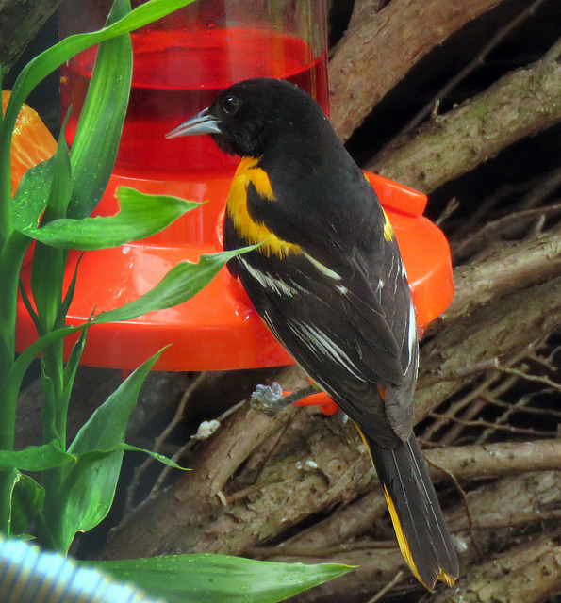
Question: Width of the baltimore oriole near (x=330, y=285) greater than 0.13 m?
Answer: no

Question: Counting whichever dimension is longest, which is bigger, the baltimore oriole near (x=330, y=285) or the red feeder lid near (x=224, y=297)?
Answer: the baltimore oriole

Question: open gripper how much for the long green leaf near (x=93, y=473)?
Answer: 0.017 m

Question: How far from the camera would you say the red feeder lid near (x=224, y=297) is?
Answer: 0.410 m

